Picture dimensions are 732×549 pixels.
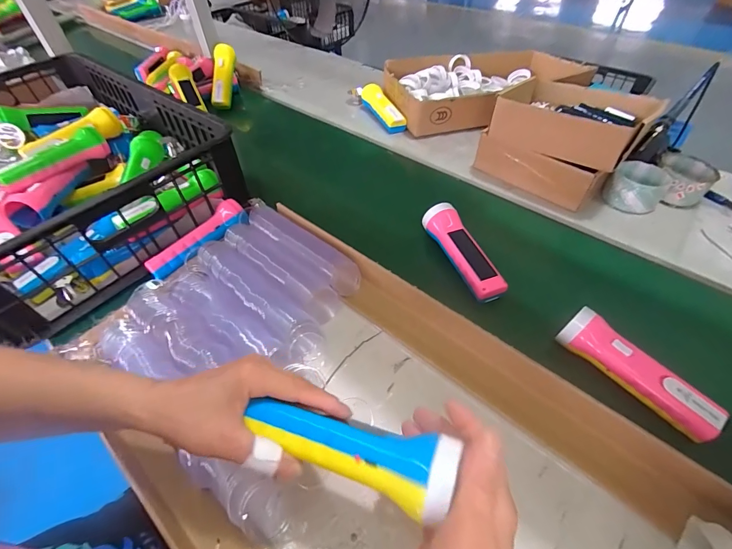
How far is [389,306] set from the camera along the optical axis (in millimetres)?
457

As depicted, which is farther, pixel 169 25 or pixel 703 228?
pixel 169 25

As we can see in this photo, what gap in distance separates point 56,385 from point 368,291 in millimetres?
319

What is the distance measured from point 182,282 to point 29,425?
230 mm

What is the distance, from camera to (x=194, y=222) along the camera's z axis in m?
0.56

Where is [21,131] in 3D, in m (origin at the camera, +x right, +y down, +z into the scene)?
(-0.638, -0.264, 0.664)

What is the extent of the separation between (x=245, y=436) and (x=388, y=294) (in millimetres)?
254

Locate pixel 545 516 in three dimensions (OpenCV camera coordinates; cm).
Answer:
(16.2, 21.8, 32.4)

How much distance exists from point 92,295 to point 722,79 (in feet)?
9.41

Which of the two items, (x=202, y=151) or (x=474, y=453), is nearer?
(x=474, y=453)

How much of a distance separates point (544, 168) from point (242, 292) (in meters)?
0.52

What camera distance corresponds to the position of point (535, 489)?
339 millimetres

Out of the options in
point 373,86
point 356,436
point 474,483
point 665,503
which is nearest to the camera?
point 474,483

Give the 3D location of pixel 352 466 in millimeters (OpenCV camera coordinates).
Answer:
(-9, 124, 232)

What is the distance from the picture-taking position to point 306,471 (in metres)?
0.36

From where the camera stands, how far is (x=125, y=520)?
365 mm

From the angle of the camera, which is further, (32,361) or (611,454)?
(611,454)

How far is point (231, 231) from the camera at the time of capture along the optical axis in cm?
52.9

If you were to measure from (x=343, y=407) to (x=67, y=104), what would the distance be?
35.24 inches

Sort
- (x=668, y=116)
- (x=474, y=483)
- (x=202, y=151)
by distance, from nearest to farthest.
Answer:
(x=474, y=483) < (x=202, y=151) < (x=668, y=116)

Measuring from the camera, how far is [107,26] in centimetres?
124.2

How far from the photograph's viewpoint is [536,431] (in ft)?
1.23

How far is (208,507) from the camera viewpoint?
0.33 meters
